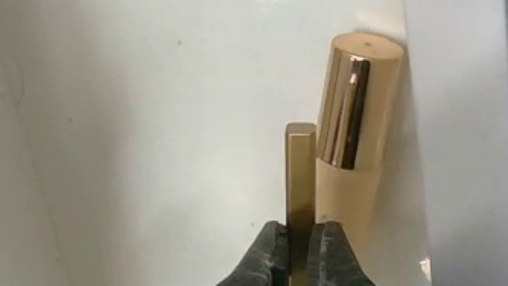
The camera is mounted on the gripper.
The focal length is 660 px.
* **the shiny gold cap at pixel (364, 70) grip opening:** 1.7 centimeters.
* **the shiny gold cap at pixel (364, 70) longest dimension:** 3.2 centimeters.
